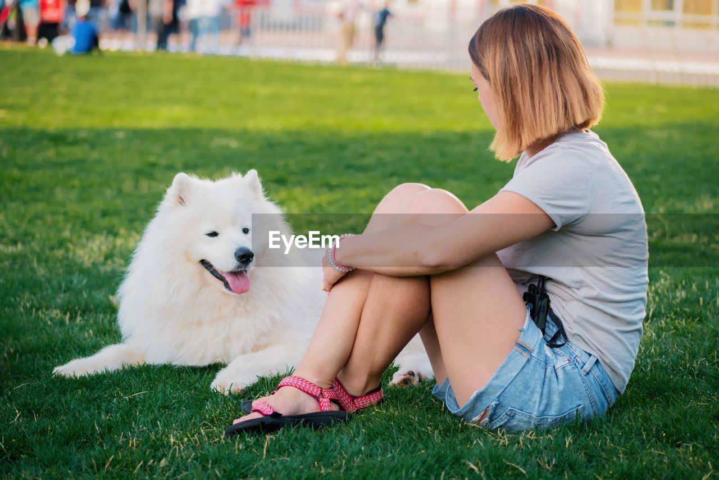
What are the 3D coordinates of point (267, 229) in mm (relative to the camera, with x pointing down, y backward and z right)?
(-59, -3900, -496)

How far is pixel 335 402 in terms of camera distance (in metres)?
2.91

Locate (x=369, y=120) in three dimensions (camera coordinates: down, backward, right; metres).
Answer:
(-2.04, -12.34, 0.18)

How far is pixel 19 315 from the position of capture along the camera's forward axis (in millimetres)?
4320

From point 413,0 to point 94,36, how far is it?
56.9ft

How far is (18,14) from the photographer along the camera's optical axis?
21.5 m

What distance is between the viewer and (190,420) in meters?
2.95

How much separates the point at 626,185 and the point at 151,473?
75.3 inches

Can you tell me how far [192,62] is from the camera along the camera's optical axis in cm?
1933

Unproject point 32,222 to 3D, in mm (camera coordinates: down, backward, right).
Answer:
(-151, -6395, -2876)

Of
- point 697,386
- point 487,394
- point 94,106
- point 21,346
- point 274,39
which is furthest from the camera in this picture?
point 274,39

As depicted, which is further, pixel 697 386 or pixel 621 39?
pixel 621 39

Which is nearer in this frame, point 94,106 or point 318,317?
point 318,317

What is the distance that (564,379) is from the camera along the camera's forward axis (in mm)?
2604

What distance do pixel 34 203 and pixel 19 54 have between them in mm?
12967

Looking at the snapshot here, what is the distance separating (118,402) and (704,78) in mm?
20729

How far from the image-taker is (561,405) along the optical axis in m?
2.67

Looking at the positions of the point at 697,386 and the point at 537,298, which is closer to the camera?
the point at 537,298

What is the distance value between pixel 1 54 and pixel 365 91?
30.0ft

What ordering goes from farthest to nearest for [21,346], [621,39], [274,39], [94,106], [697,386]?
1. [621,39]
2. [274,39]
3. [94,106]
4. [21,346]
5. [697,386]

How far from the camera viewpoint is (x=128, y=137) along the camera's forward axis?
10.2 metres

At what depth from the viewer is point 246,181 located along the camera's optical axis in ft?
12.8

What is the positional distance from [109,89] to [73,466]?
41.8 feet
